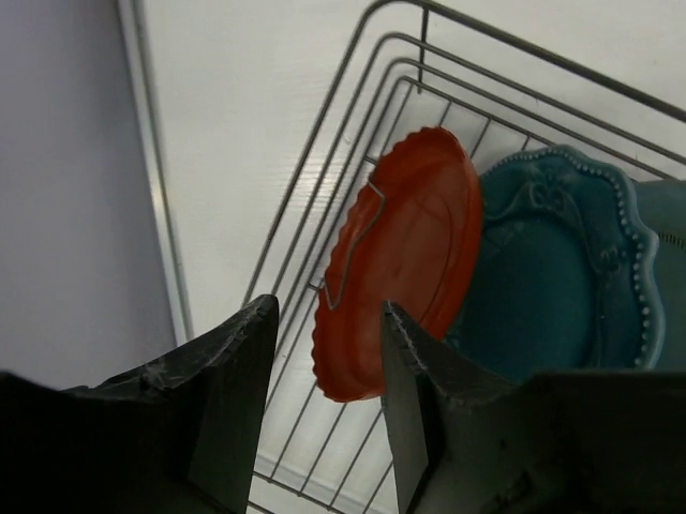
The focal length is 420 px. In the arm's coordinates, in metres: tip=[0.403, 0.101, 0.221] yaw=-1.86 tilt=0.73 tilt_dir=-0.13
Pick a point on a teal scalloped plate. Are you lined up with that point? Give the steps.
Teal scalloped plate: pixel (558, 269)
Spot straight below the gripper: (366, 251)
Error right in the picture ~ 0.102 m
Error up in the picture ~ 0.004 m
Picture right, in the arm's axes = (cos(yaw), sin(yaw)) = (cos(-1.86), sin(-1.86)) = (-0.285, -0.958)
Picture up, in the arm's axes = (-sin(yaw), cos(yaw)) = (0.958, -0.285)
Move = error right * picture right + error up * picture up = 0.102 * (-0.285, -0.958) + 0.004 * (0.958, -0.285) = (-0.025, -0.099) m
Goal = tip + move = (0.403, 0.101) + (-0.025, -0.099) = (0.378, 0.002) m
Distance to move = sqrt((-0.025)**2 + (-0.099)**2) = 0.102 m
Lined up (within 0.02 m)? 0.102 >= 0.02, so no
